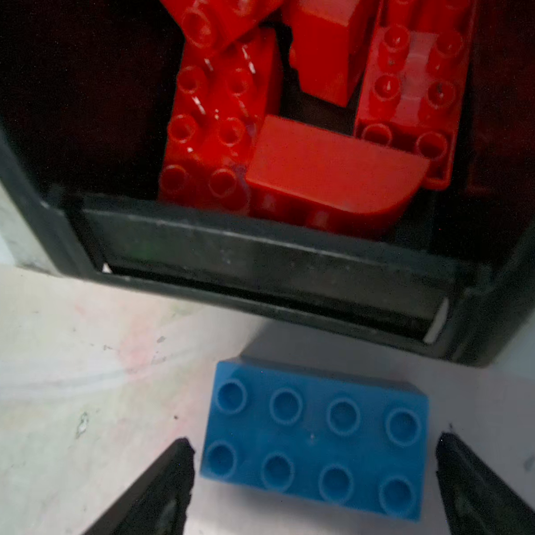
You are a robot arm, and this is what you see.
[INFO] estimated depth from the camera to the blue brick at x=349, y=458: 9 cm
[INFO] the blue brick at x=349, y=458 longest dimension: 6 cm
